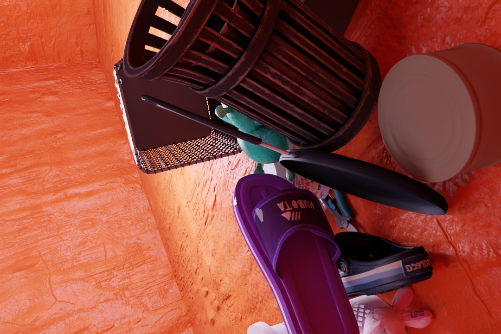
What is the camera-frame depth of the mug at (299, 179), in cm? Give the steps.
Edge pixels: (288, 147), (329, 195)
Physical span across the view ~ 10.2 cm
Apparent span = sqrt((329 - 288)**2 + (195 - 147)**2) = 63 px
Focal length ~ 430 px
Depth = focal length * physical span / apparent span = 430 * 10.2 / 63 = 69.6 cm
